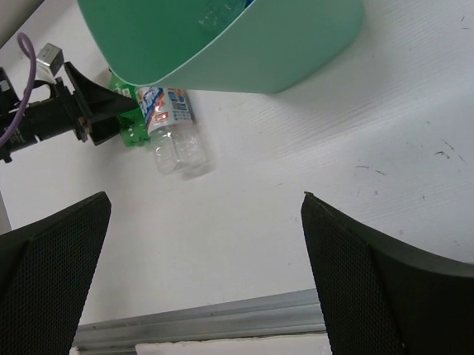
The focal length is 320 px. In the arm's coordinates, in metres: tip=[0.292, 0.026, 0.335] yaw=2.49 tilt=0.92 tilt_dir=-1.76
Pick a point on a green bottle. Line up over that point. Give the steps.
Green bottle: pixel (134, 134)
Where the gripper would land: (338, 155)
Gap right in the picture ≈ -0.334 m
Gap up in the picture ≈ 0.026 m
Picture right, in the arm's axes = (cos(yaw), sin(yaw)) = (cos(2.49), sin(2.49)) = (-0.795, 0.606)
Picture up, in the arm's axes = (-sin(yaw), cos(yaw)) = (-0.606, -0.795)
Move = gap right × picture right + gap up × picture up = -0.334 × (-0.795, 0.606) + 0.026 × (-0.606, -0.795) = (0.250, -0.223) m
Target = tip + move = (0.292, 0.026) + (0.250, -0.223) = (0.542, -0.197) m
Distance to move = √(0.250² + (-0.223)²) = 0.335 m
Already lined up (within 0.02 m)? 0.335 ≥ 0.02, so no
